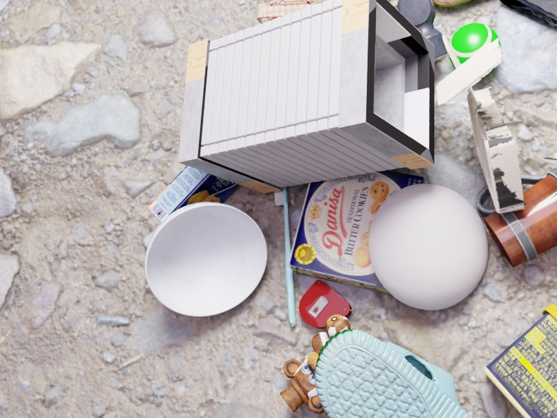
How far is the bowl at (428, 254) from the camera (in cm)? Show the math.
Opposite edges: (428, 183), (428, 310)
True size ≈ 14.5 cm
Size in pixels = 310 - 183 = 127 px
Focal length ≈ 630 px
Distance = focal length × true size / size in pixels = 630 × 14.5 / 127 = 71.9 cm
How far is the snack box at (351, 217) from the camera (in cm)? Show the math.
Opposite edges: (383, 171), (354, 286)
True size ≈ 14.6 cm
Size in pixels = √((383 - 354)² + (286 - 171)²) = 119 px
Distance = focal length × true size / size in pixels = 630 × 14.6 / 119 = 77.3 cm
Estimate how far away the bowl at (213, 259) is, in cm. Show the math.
Opposite edges: (144, 260), (267, 259)
True size ≈ 15.0 cm
Size in pixels = √((267 - 144)² + (260 - 259)²) = 123 px
Distance = focal length × true size / size in pixels = 630 × 15.0 / 123 = 76.8 cm
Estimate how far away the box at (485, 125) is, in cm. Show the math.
Opposite edges: (475, 51), (503, 214)
True size ≈ 18.2 cm
Size in pixels = √((503 - 475)² + (214 - 51)²) = 165 px
Distance = focal length × true size / size in pixels = 630 × 18.2 / 165 = 69.5 cm
